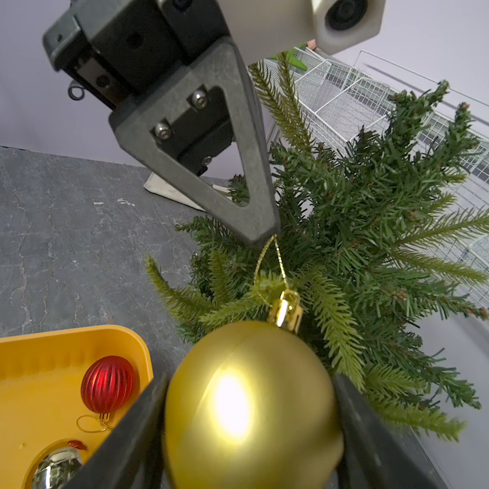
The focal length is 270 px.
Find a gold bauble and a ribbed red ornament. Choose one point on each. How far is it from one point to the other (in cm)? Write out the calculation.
Gold bauble: at (252, 425), depth ~ 6.7 cm
Ribbed red ornament: at (109, 379), depth ~ 30.8 cm
Difference in the image plane ~ 18.8 cm
Depth difference = 30.8 - 6.7 = 24.1 cm
Straight-line distance = sqrt(difference in the image plane**2 + depth difference**2) = sqrt(18.8**2 + 24.1**2) = 30.6 cm
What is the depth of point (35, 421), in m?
0.300
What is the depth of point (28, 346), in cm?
30.4
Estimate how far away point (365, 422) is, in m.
0.073
